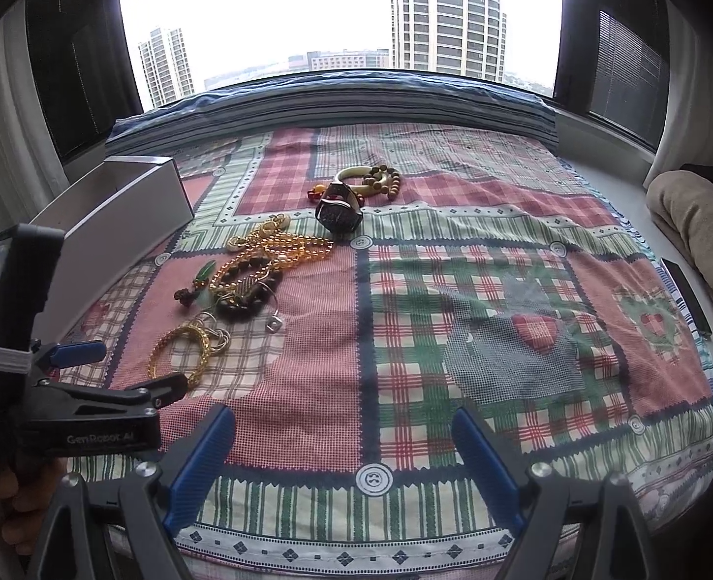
As far as I can tell, the point at (x=165, y=246) is 34 centimetres from the camera.
As far as I can tell, the point at (x=545, y=367) is 21 centimetres from the camera.
As the crow flies, the point at (x=233, y=121) to the point at (x=165, y=246) is 43 centimetres.
In camera coordinates, the point at (x=233, y=121) has a depth of 60 centimetres.
In this image, the depth of the point at (x=214, y=290) is roughly 27 centimetres.
